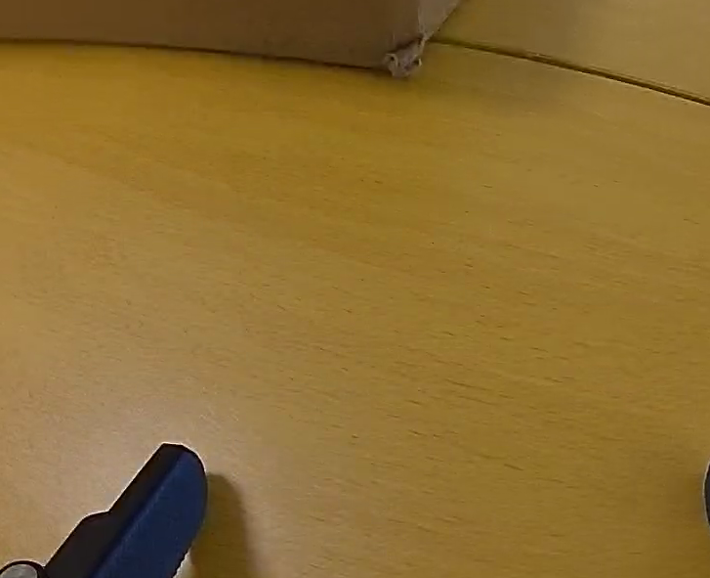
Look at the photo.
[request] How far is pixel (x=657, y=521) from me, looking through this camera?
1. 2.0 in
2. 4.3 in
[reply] 2
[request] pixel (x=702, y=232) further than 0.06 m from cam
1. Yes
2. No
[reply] 1
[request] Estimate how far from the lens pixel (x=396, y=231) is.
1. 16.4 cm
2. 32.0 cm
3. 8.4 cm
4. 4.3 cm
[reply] 1
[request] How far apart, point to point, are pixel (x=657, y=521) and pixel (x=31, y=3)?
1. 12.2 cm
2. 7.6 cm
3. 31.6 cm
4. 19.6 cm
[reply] 3
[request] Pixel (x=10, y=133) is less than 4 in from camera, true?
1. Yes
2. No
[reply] 2
